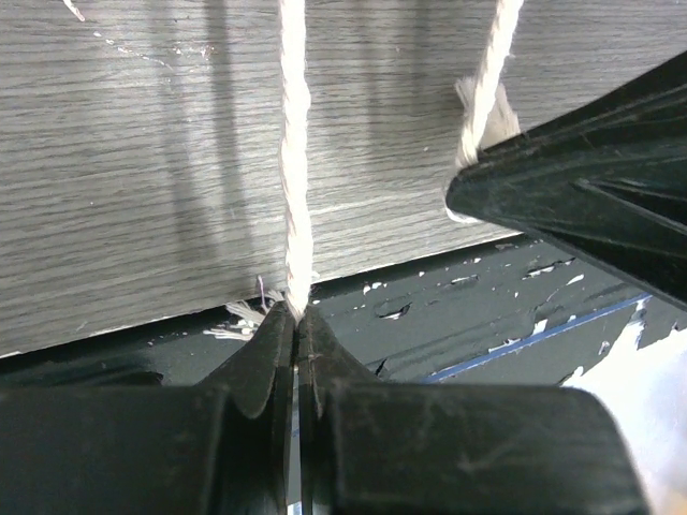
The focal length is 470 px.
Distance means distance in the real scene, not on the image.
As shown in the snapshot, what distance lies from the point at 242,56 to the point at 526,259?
0.567 feet

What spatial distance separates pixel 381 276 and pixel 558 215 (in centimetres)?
7.7

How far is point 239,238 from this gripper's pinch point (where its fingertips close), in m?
0.033

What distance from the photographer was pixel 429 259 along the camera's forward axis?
209 mm

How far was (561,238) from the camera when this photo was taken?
142mm

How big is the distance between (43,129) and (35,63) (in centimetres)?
1.6

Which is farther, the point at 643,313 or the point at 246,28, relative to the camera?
the point at 643,313

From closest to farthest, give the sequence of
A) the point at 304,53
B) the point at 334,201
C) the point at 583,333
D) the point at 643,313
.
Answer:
the point at 304,53
the point at 334,201
the point at 583,333
the point at 643,313

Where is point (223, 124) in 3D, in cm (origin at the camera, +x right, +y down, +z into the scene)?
(-3.7, -4.1, 14.0)

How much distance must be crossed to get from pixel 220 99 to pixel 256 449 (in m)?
0.115

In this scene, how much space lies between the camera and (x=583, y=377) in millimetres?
313

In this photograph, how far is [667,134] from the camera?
0.106 m

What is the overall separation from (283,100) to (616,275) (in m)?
0.112

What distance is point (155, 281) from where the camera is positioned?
14.5 centimetres

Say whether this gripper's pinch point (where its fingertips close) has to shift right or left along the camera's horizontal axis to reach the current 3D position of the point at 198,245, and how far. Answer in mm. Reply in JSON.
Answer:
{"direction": "left", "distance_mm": 32}

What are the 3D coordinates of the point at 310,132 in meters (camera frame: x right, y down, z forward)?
(-0.011, -0.042, 0.156)

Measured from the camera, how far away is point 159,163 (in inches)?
5.26

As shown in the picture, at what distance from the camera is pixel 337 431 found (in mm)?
34

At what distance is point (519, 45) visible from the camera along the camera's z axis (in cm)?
19.1

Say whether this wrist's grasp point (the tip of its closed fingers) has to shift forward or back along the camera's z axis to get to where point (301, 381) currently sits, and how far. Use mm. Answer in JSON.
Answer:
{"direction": "back", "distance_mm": 63}

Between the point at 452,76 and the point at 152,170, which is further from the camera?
the point at 452,76

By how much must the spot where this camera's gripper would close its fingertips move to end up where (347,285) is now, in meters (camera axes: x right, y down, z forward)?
(0.017, -0.007, 0.040)

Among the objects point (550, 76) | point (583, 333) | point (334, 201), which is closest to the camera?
point (334, 201)

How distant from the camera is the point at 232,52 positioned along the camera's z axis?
0.134 m

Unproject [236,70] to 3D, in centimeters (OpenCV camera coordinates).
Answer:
(-3.2, -5.6, 13.6)

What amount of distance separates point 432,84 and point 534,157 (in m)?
0.065

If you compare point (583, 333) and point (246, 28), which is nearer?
point (246, 28)
